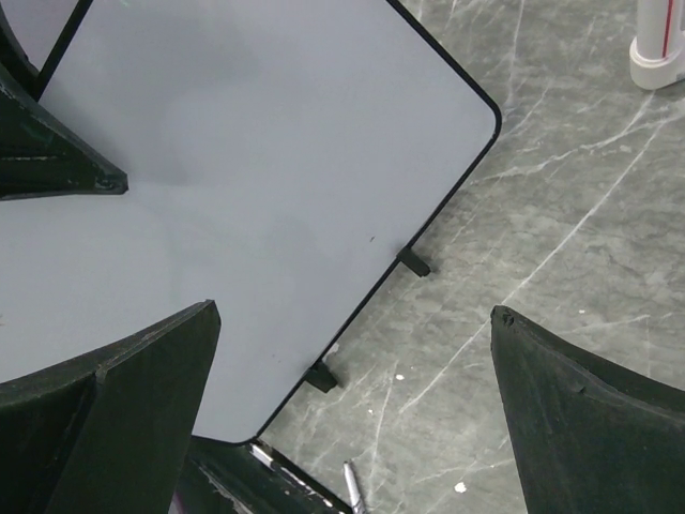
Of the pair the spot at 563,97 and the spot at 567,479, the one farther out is the spot at 563,97.
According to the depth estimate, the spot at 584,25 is 393 mm from the camera.
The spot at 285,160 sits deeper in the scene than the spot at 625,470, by 288 mm.
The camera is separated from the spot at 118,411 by 94 mm.
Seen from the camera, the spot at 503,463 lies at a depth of 379 mm.
